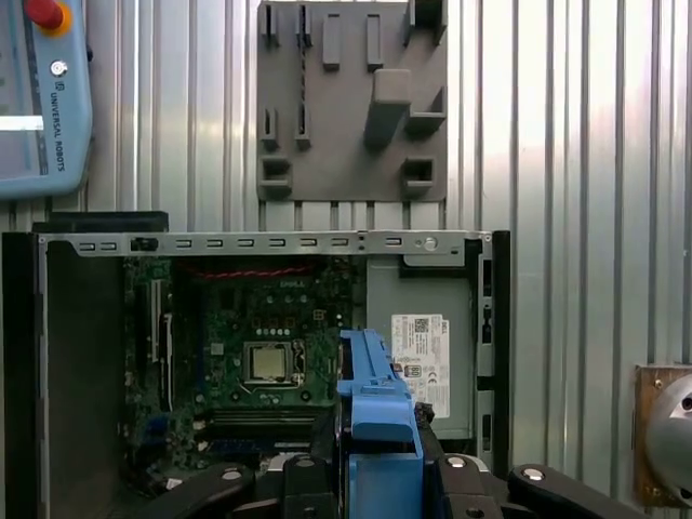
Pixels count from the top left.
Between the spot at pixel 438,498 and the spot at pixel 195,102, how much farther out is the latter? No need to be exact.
371 mm

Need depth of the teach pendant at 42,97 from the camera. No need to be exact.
429 mm

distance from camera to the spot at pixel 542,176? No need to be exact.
473 mm

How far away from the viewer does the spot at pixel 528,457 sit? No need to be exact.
478 mm

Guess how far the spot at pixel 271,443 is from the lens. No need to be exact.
445 mm

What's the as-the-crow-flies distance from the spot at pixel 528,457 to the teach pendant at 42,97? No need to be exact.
645 mm

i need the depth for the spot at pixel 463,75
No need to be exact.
471 mm

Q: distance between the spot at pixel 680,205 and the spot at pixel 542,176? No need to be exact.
160 mm

